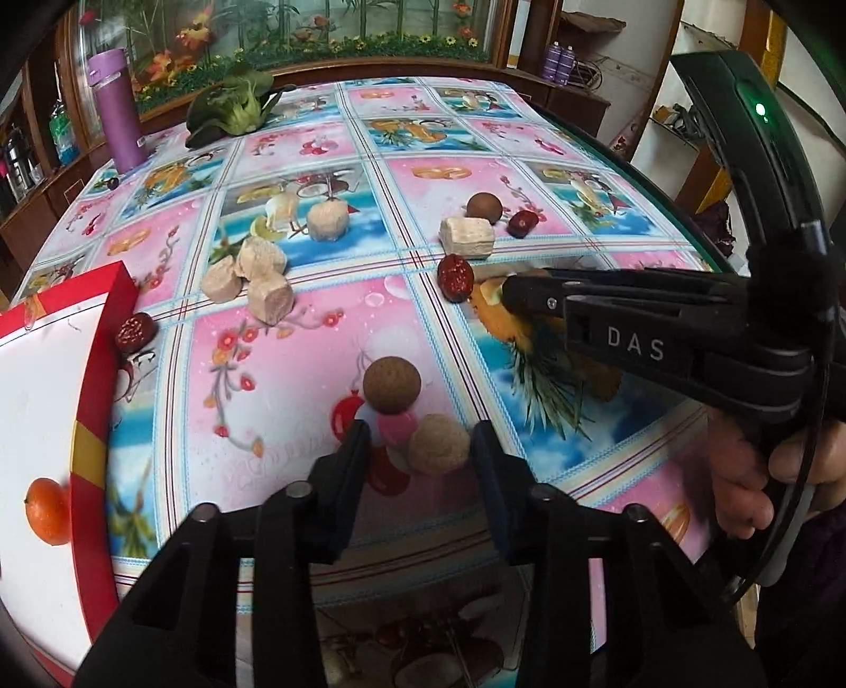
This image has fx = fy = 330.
| the wrinkled red date near 453,271 width estimate | 19 mm |
| the wrinkled red date near 453,271 observed depth | 164 mm |
